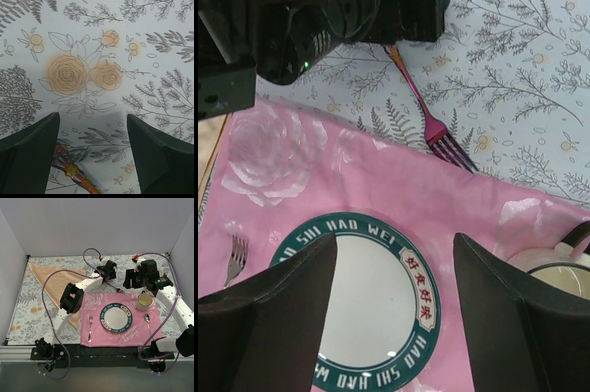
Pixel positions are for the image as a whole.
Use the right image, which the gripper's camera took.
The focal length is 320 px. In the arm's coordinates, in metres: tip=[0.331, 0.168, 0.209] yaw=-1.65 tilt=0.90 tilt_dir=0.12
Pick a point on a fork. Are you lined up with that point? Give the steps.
Fork: pixel (430, 118)
Spot straight below the gripper: (439, 219)
Offset right in the image ≈ -0.008 m
Offset up in the image ≈ 0.103 m
Image right, in the arm's axes = (cos(yaw), sin(yaw)) = (cos(-1.65), sin(-1.65)) = (-0.079, -0.997)
Image up, in the arm's axes = (-sin(yaw), cos(yaw)) = (0.997, -0.079)
Move = offset right × image right + offset up × image up = -0.008 × (-0.079, -0.997) + 0.103 × (0.997, -0.079) = (0.103, 0.000) m
Target = tip + move = (0.331, 0.168) + (0.103, 0.000) = (0.434, 0.168) m
Length of the move = √(0.103² + 0.000²) = 0.103 m
Lined up (within 0.02 m)? 0.103 ≥ 0.02, so no
